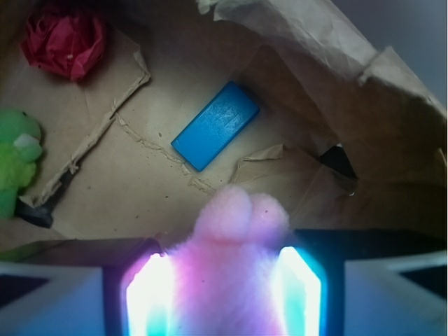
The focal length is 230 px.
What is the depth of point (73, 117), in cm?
19.2
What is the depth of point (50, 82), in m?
0.194
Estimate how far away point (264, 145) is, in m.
0.187
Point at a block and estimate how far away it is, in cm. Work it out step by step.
Position in the image: (215, 125)
Endpoints: (184, 158), (246, 94)
Span in pixels = sqrt((246 - 184)^2 + (158 - 94)^2) = 89 px
Actual span: about 7.0 cm
Depth = focal length * actual span / span in pixels = 230 * 7.0 / 89 = 18.1 cm
